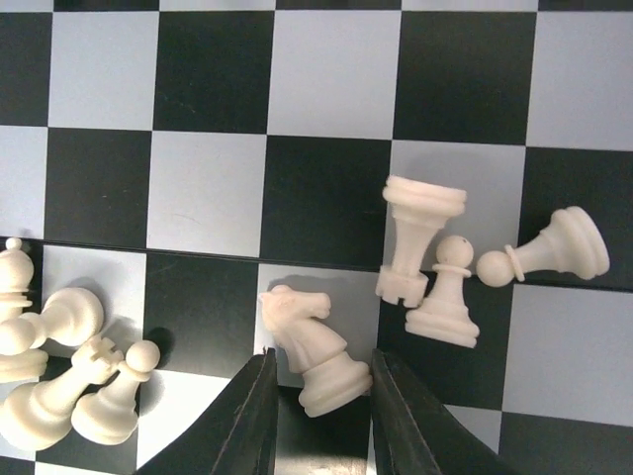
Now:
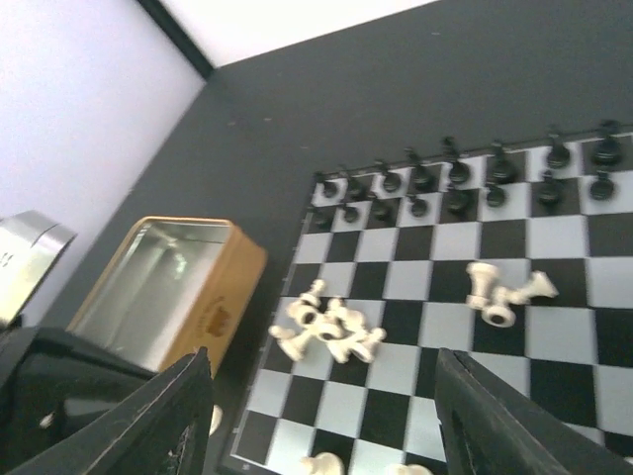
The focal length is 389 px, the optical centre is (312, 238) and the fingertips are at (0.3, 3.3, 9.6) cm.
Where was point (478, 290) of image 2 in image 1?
[400, 253]
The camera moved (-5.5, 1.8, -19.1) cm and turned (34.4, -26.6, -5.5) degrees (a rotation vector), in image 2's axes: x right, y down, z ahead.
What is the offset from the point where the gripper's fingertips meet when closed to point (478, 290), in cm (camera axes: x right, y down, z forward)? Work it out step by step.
In image 1: (400, 253)
Lens distortion: small
Corrected for the turn = (400, 253) rotated by (-34.4, 26.6, 5.5) degrees = (689, 615)
Shift in y = 615 − 290 = 325 px
Pixels from centre = 615 − 238 = 377 px
Depth = (focal length × move down − pixels from centre × move ahead) / shift = (389 × 1.8 − 377 × (-19.1)) / 325 = (700.2 − (-7200.7)) / 325 = 7900.9 / 325 = 24.3 cm
Right of the camera = (x − centre x) × depth / focal length = (478 − 312) × 24.3 / 389 = 10.4 cm
Down from the camera = (y − centre y) × depth / focal length = (290 − 238) × 24.3 / 389 = 3.2 cm
From the fingertips = (right, down, depth) − fingertips = (10.4, 3.2, 24.3) − (0.3, 3.3, 9.6) = (10.1, -0.1, 14.7) cm
Would closing now pinch that exact spot? no
